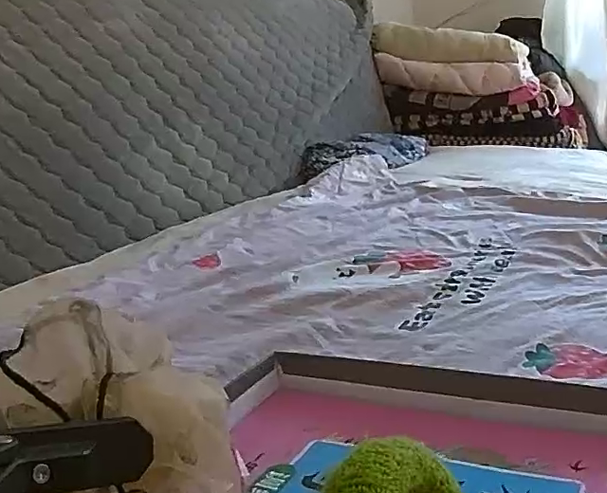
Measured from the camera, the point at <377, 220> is 811 mm away.
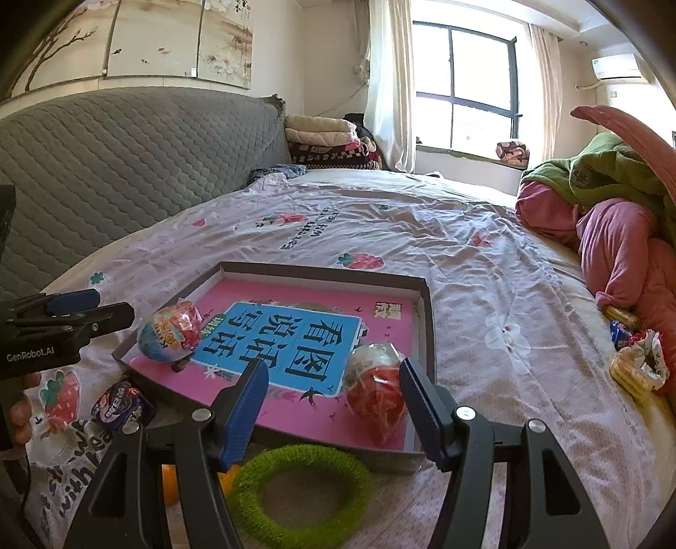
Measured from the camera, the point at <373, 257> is 442 mm away.
